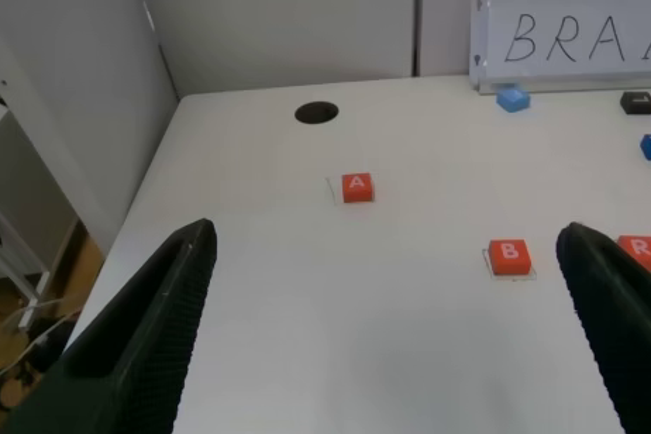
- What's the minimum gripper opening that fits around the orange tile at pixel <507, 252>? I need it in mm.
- 34 mm
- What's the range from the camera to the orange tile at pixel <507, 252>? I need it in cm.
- 39.2 cm
